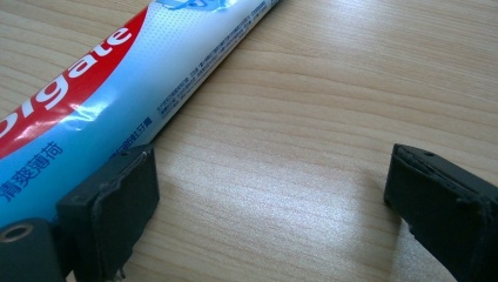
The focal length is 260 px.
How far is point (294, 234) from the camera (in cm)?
9.7
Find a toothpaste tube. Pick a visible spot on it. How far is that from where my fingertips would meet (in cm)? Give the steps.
Where the fingertips would meet: pixel (268, 155), depth ≈ 11.2 cm
Toothpaste tube: pixel (98, 114), depth ≈ 8.3 cm
Forward = object depth - fingertip depth = 8.3 - 11.2 = -2.9 cm
Right of the fingertips ≈ -5.8 cm
Down from the fingertips ≈ -1.5 cm
Distance = √(forward² + right² + down²) = √((-2.9)² + (-5.8)² + (-1.5)²) = 6.7 cm
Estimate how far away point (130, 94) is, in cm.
9.0
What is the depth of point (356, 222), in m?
0.099
